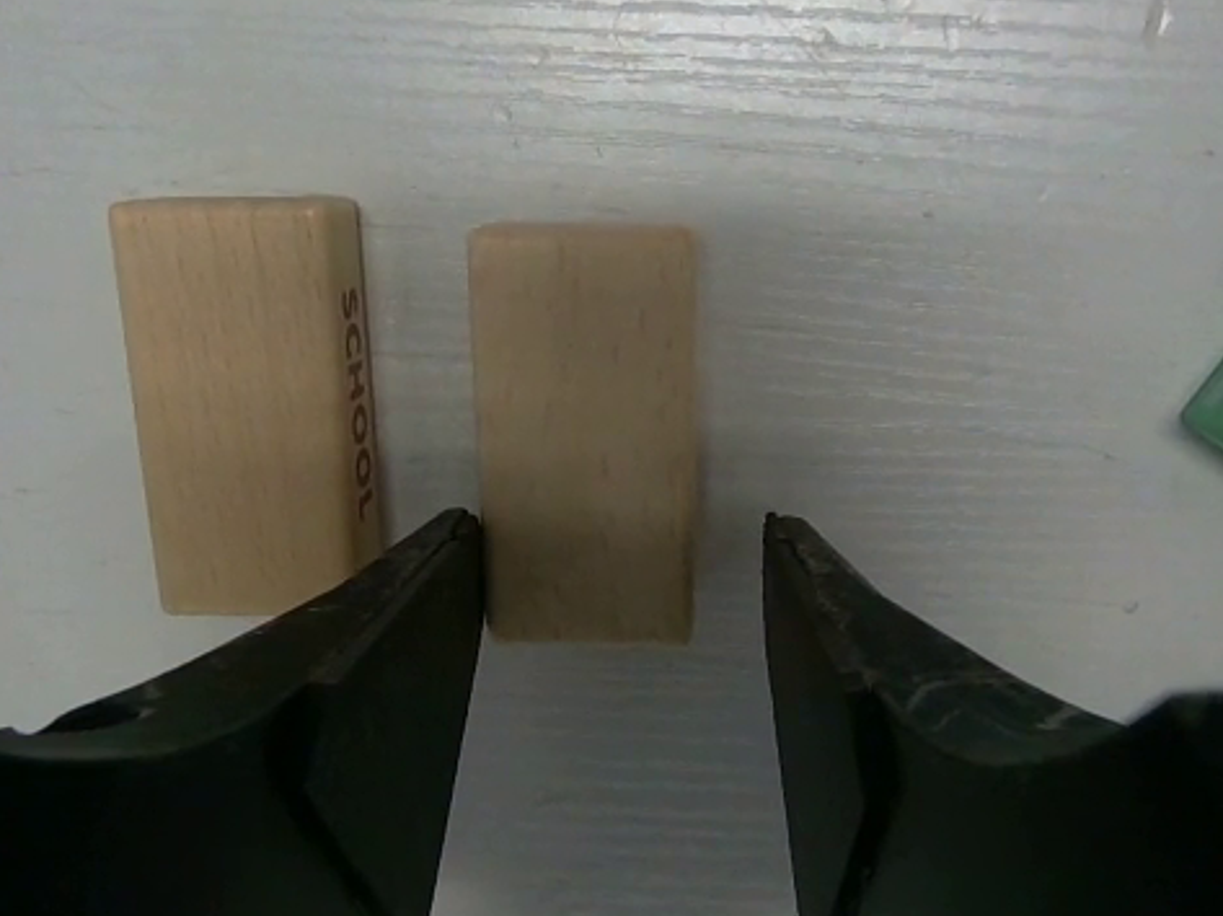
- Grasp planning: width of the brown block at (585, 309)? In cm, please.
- The brown block at (585, 309) has a width of 3 cm.
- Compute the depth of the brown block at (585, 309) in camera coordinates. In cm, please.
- From the viewpoint of this photo, the brown block at (585, 309) is 13 cm away.
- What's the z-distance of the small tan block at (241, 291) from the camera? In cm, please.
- The range from the camera to the small tan block at (241, 291) is 13 cm.
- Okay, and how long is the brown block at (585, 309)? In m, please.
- The overall length of the brown block at (585, 309) works out to 0.06 m.
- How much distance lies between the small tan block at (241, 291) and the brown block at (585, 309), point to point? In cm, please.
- The actual distance between the small tan block at (241, 291) and the brown block at (585, 309) is close to 5 cm.
